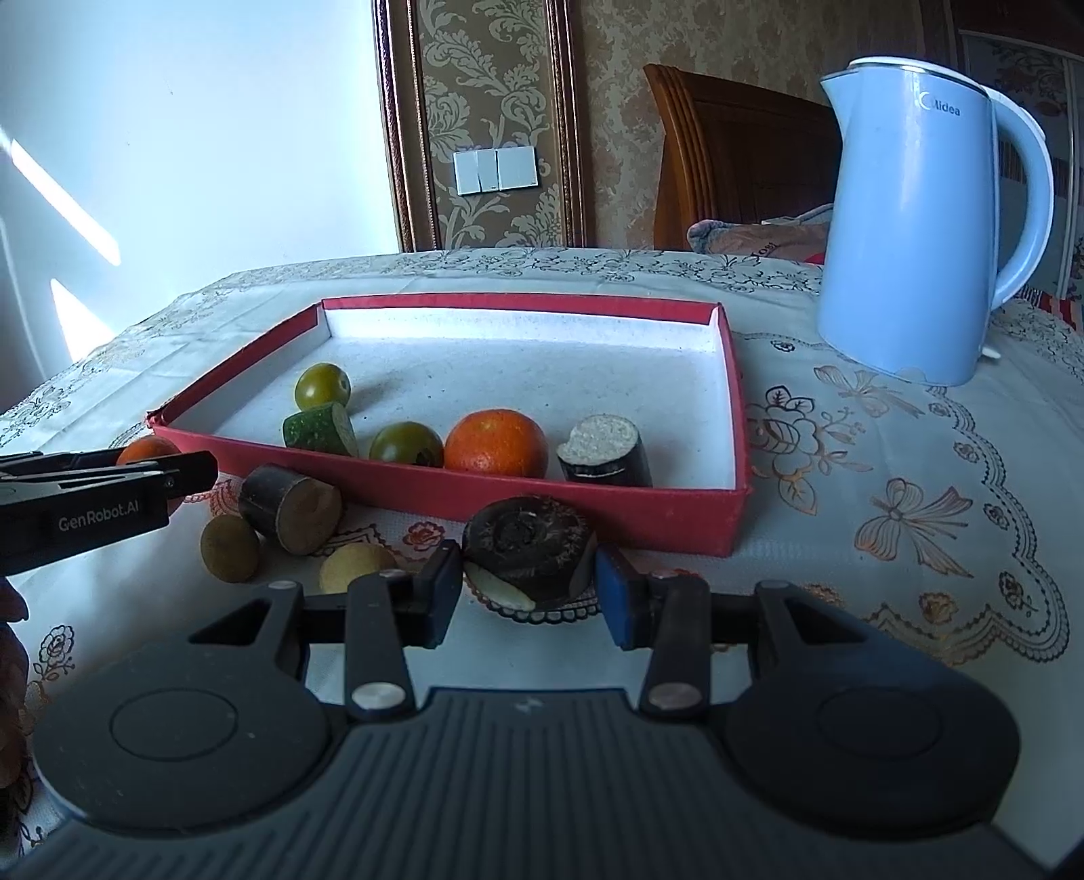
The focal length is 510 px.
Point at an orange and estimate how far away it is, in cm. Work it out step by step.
Location: (491, 441)
Edges: (447, 438), (547, 445)
Span in pixels = sqrt((547 - 447)^2 + (445 - 438)^2) = 100 px
Actual span ≈ 4.3 cm
Distance from the camera = focal length * actual span / span in pixels = 510 * 4.3 / 100 = 21.9 cm
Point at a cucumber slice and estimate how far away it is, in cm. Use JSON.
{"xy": [322, 429], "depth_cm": 22.9}
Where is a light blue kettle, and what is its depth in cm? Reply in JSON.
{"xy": [912, 286], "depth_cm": 26.3}
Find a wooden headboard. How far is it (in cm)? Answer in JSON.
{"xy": [746, 154], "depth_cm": 109.7}
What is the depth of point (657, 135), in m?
1.098
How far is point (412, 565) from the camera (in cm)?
18.8
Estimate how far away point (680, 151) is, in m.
1.020
